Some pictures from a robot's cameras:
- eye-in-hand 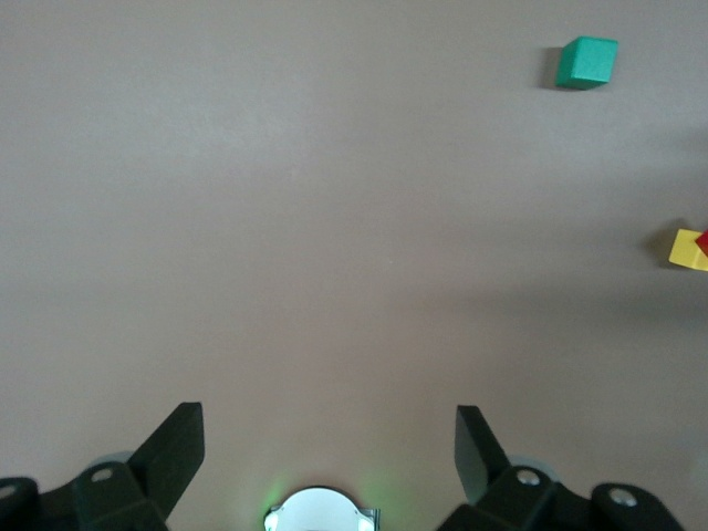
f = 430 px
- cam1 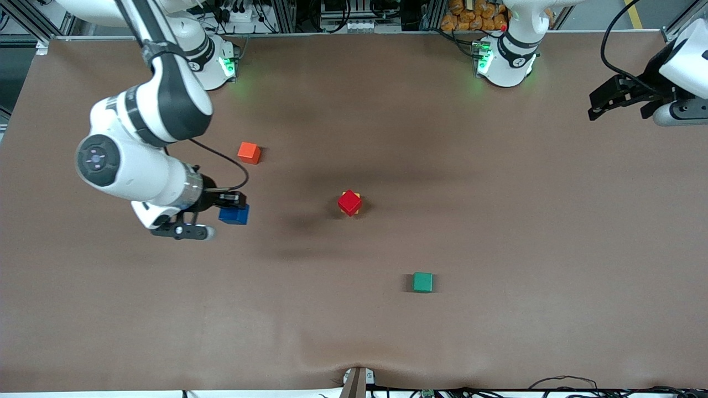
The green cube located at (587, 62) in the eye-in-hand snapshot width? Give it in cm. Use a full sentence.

The real-world width of the green cube located at (587, 62) in the eye-in-hand snapshot is close to 6.7 cm.

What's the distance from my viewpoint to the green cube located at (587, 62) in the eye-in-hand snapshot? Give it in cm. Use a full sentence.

The estimated depth of the green cube located at (587, 62) in the eye-in-hand snapshot from the camera is 53.6 cm.

